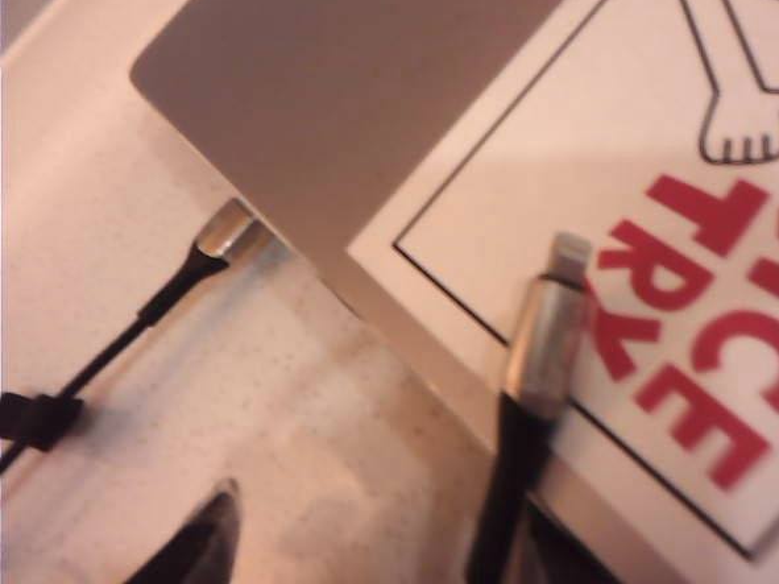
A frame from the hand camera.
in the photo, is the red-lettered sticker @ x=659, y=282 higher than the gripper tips yes
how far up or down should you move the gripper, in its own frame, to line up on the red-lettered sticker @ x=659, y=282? 1.2 in up
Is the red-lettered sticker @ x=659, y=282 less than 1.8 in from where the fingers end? no
